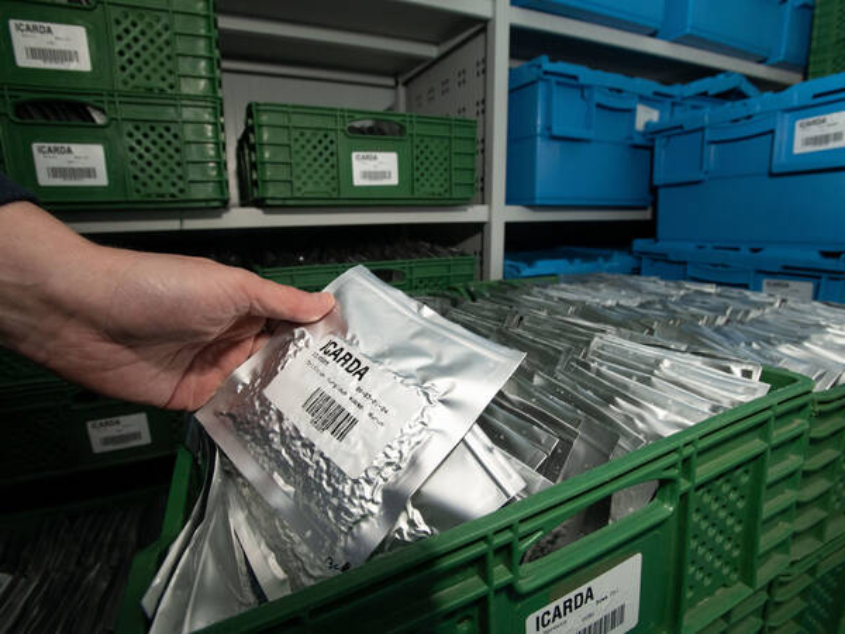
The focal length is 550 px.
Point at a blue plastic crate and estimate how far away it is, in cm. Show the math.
Location: (592, 133)
Endpoints: (507, 158), (749, 85)
Apparent size = sqrt((749 - 507)^2 + (158 - 85)^2) = 253 px
Physical size: about 41.0 cm
Depth = focal length * physical size / apparent size = 550 * 41.0 / 253 = 89.1 cm
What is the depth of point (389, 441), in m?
0.346
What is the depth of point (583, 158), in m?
0.902
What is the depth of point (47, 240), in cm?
40.5
